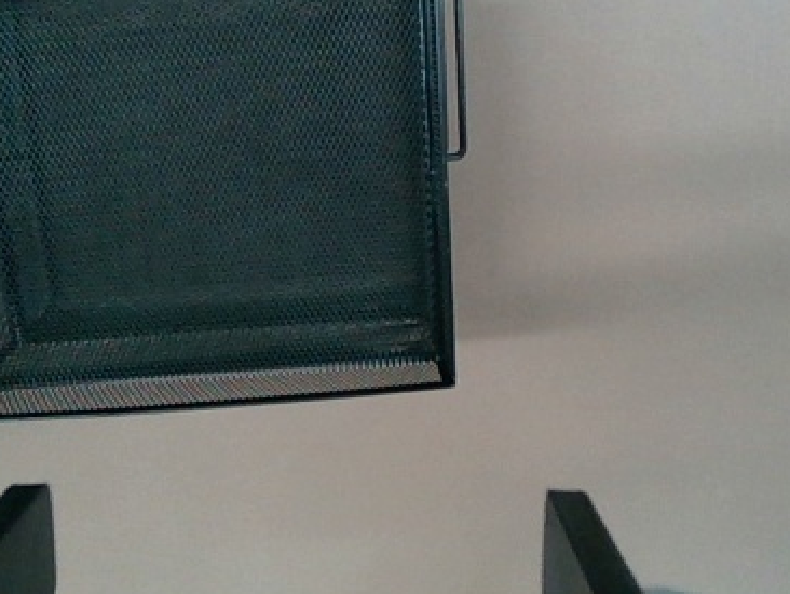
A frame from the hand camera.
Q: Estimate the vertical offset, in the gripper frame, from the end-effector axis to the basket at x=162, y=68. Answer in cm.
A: It's 10.3 cm up.
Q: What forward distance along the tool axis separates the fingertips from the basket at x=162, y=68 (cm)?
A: About 35.5 cm.
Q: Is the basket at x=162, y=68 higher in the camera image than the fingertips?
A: Yes.
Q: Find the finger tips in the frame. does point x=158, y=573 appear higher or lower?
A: In the frame, point x=158, y=573 appears lower than the finger tips.
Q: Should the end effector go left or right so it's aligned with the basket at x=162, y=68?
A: I'm going with left.
